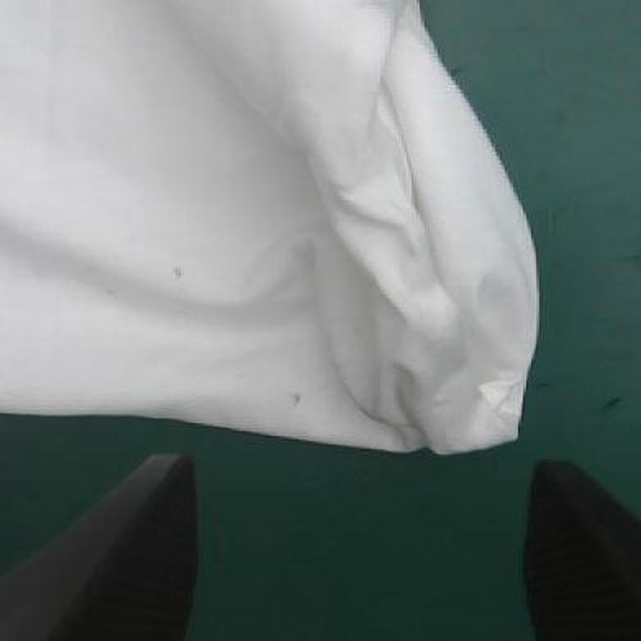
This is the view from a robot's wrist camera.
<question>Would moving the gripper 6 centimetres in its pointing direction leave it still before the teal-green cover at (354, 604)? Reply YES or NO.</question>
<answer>YES</answer>
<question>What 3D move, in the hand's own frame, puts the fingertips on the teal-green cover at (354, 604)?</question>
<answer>0.1 centimetres to the left, 9.6 centimetres down, 9.1 centimetres forward</answer>
